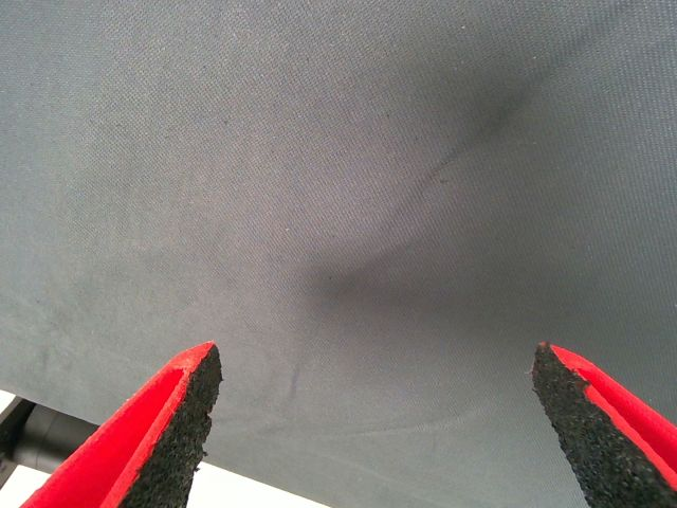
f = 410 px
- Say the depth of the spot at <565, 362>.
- Roughly 85 mm
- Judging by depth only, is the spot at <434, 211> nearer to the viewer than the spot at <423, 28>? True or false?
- False
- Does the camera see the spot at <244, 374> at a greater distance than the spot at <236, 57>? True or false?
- True
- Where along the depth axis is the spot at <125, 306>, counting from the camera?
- Roughly 177 mm
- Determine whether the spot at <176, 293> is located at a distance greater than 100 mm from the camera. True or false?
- True
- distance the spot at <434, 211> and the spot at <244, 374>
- Roughly 116 mm
